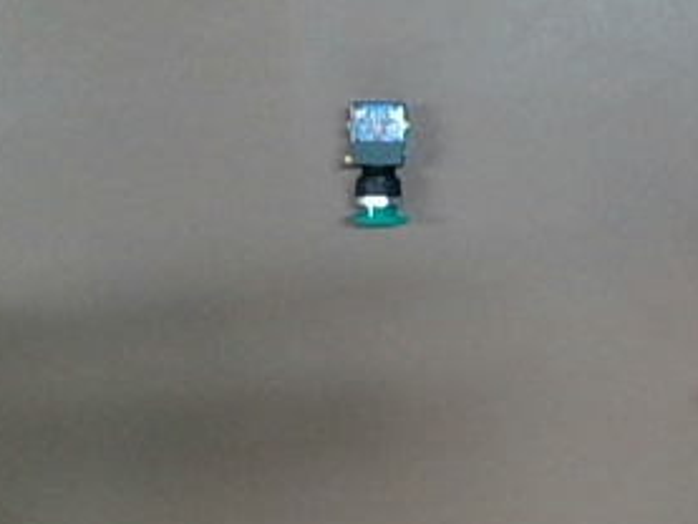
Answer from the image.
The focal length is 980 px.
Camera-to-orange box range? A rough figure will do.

Orange box not found.

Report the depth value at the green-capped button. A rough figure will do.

~61 cm.

